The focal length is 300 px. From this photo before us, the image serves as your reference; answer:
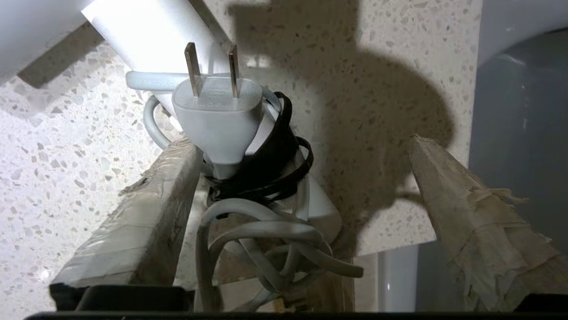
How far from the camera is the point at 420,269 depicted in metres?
0.583

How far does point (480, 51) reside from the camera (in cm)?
41.6

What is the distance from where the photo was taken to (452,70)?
0.402 m

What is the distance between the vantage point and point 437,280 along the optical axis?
1.935 ft

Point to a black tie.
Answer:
[272, 170]
